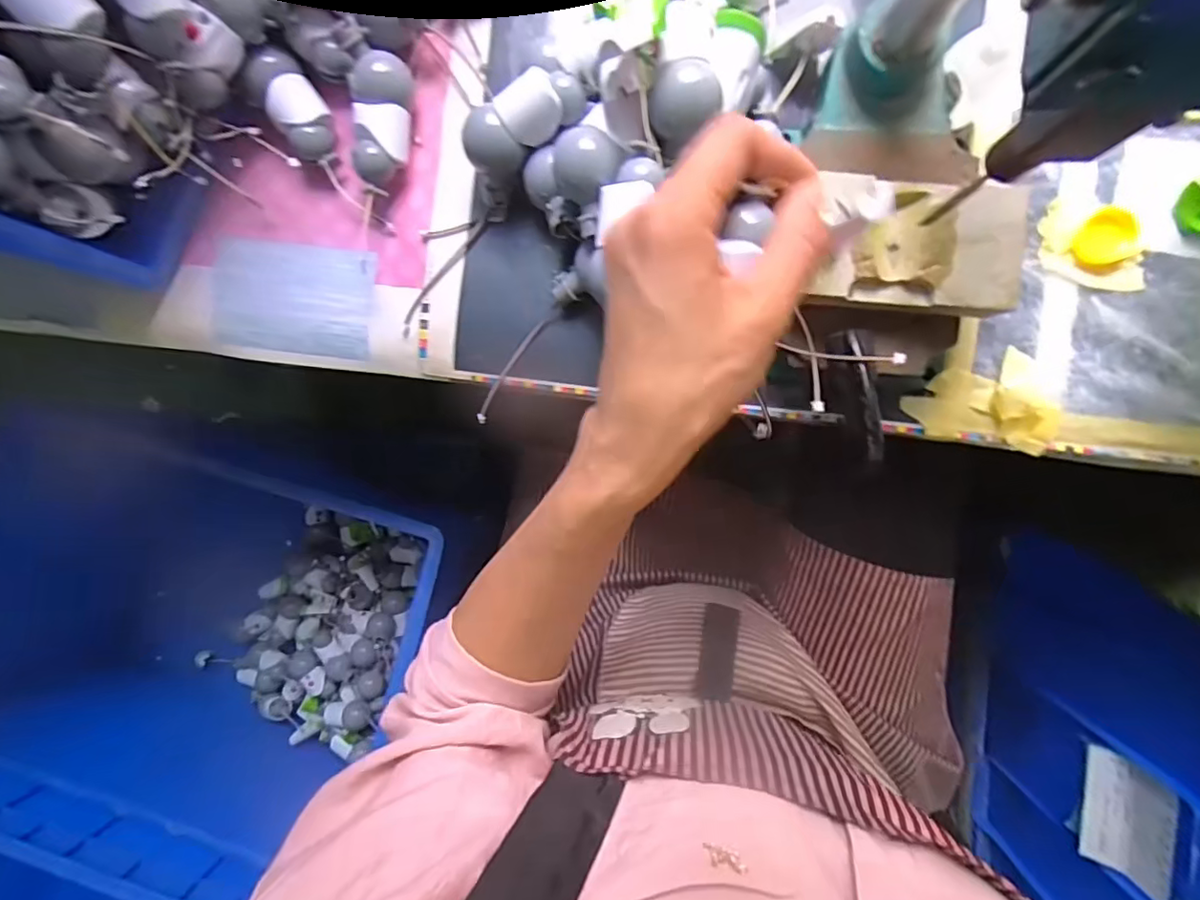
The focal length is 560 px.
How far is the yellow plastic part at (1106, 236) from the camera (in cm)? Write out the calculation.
Edge pixels: (1068, 247), (1143, 247)
True size ≈ 4.1 cm
Apparent size = 1143 - 1068 = 75 px
Depth = focal length · true size / apparent size = 560 · 4.1 / 75 = 30.6 cm
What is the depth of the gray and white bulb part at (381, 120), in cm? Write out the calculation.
Edge pixels: (381, 49), (381, 190)
True size ≈ 8.6 cm
Apparent size = 190 - 49 = 141 px
Depth = focal length · true size / apparent size = 560 · 8.6 / 141 = 34.2 cm
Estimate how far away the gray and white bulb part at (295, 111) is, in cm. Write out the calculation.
Edge pixels: (251, 54), (333, 155)
True size ≈ 8.0 cm
Apparent size = √((333 - 251)² + (155 - 54)²) = 130 px
Depth = focal length · true size / apparent size = 560 · 8.0 / 130 = 34.5 cm
